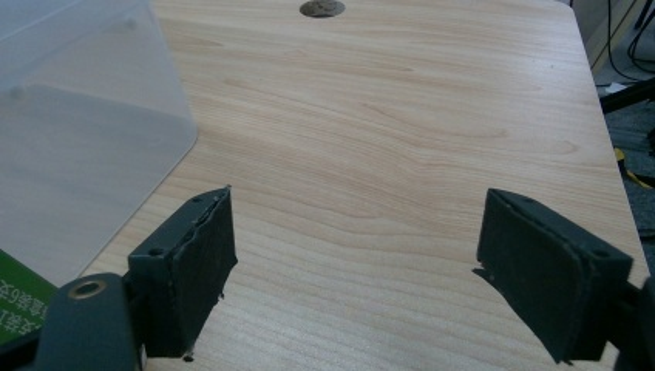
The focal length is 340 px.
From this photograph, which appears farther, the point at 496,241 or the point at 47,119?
the point at 47,119

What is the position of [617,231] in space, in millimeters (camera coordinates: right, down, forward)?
(148, 23, 170)

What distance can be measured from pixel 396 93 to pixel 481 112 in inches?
2.43

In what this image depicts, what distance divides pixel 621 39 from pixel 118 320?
5.769ft

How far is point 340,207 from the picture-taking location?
0.185 metres

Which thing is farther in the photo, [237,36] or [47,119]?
[237,36]

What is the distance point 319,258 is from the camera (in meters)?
0.166

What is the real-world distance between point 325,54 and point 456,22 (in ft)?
0.464

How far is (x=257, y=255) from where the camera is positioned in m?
0.168

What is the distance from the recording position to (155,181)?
20.0 cm

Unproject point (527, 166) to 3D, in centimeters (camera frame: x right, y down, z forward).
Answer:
(12.1, -1.1, 20.1)

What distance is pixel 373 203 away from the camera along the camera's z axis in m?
0.187

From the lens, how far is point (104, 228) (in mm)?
175

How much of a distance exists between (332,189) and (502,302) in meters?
0.101

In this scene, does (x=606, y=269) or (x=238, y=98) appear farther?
(x=238, y=98)

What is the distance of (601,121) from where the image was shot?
225mm

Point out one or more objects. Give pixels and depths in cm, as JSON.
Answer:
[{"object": "carton", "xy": [19, 305], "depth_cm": 8.1}]

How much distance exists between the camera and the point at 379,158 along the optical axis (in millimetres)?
209
